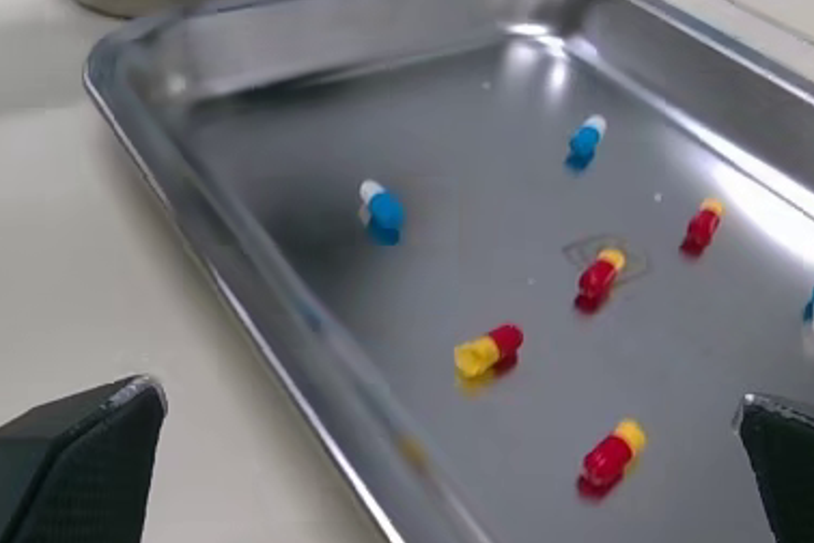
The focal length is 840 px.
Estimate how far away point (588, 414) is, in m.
0.199
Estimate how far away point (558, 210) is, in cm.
25.7
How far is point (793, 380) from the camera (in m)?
0.212
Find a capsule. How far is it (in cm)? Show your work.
Location: (487, 354)
Edge pixels: (458, 368), (522, 338)
Span in pixels = √((522 − 458)² + (368 − 338)²) = 71 px
Actual span ≈ 1.8 cm
Distance from the camera = focal length × actual span / span in pixels = 840 × 1.8 / 71 = 21.3 cm
